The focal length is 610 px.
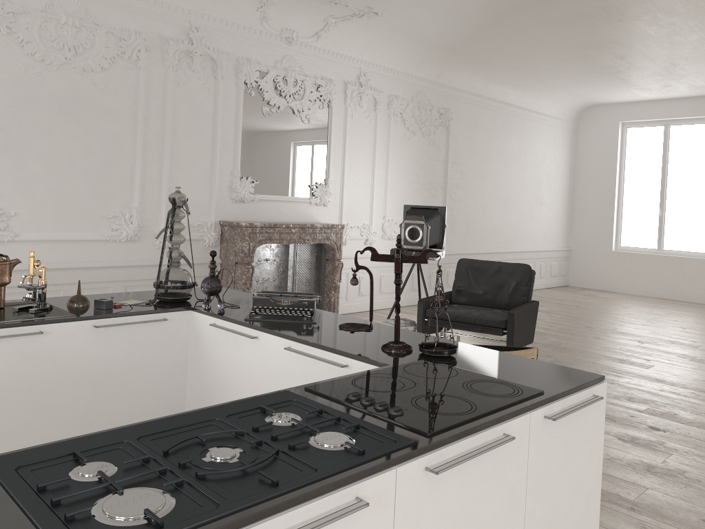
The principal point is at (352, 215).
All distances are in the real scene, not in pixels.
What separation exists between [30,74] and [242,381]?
394 cm

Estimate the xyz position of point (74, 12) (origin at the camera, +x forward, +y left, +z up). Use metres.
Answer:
(5.62, 2.57, 1.87)

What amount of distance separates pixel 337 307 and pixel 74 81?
12.8 ft

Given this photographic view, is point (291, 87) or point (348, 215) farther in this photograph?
point (348, 215)

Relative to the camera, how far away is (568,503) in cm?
210

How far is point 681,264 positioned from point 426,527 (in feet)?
38.1

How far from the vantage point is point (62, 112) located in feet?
18.4

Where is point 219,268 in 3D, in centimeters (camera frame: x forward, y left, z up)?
(684, 149, -59)

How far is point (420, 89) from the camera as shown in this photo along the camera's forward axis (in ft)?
30.2

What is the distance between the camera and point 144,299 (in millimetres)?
3468

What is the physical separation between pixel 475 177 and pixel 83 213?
6.57 meters

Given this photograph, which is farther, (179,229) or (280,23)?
(280,23)

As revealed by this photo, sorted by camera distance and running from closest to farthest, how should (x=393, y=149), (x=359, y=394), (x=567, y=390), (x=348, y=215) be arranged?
(x=359, y=394) < (x=567, y=390) < (x=348, y=215) < (x=393, y=149)

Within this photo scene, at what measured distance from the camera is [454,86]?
979 centimetres

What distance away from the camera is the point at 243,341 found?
9.75ft

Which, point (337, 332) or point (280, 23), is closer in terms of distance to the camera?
point (337, 332)

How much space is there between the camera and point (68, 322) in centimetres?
288

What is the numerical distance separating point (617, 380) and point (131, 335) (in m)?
4.42

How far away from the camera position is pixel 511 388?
2047 mm

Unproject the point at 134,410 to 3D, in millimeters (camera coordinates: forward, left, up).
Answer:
(3125, 1119, -1001)

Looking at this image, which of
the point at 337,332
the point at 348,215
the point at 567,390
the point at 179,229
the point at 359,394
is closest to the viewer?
the point at 359,394

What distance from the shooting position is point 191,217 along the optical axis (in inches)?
259

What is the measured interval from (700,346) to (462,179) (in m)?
4.25
